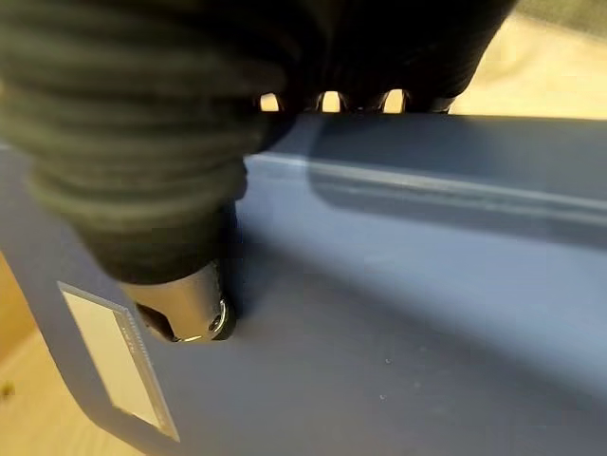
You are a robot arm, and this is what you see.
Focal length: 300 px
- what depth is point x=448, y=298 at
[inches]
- I'd say 2.7 inches.
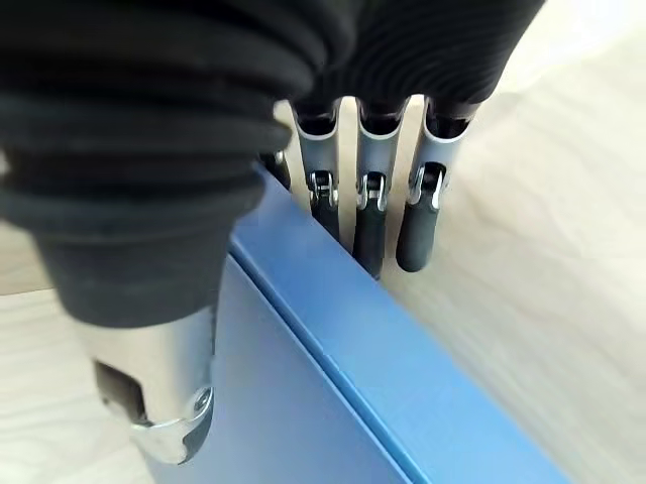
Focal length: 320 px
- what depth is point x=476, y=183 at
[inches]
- I'd say 6.3 inches.
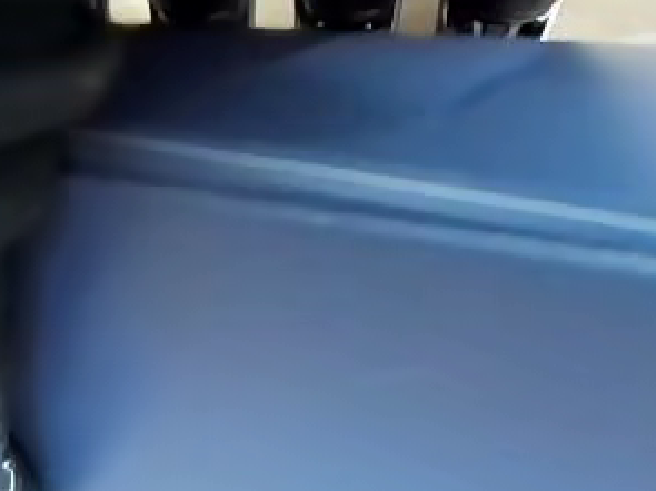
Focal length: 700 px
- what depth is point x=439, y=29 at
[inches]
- I'd say 4.1 inches.
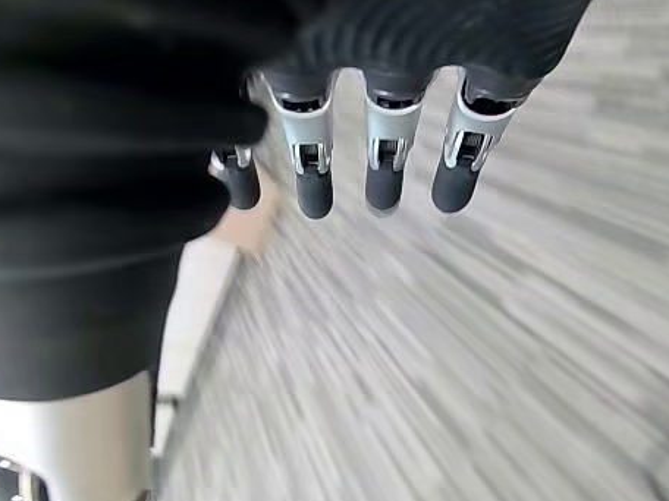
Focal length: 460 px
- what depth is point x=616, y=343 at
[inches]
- I'd say 29.2 inches.
